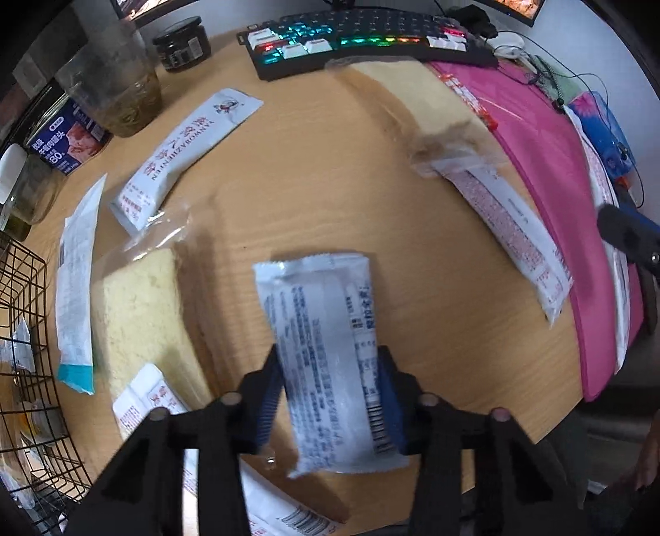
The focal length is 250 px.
1. How much further away from here is the point at 367,256 than the point at 338,336?
(A) 1.7 in (B) 1.0 in
B
2. Is the separation between the point at 168,250 and the camera under 10 in?
(A) No (B) Yes
B
3. Figure out whether the point at 338,218 or the point at 512,111 is nearer the camera.
(A) the point at 512,111 (B) the point at 338,218
B
4. What's the distance to the point at 167,239 from the camera position?
(A) 5.5 in (B) 1.9 in (C) 3.2 in
A
5. At what distance from the camera does the point at 140,116 appear?
(A) 9.6 in (B) 6.1 in
B
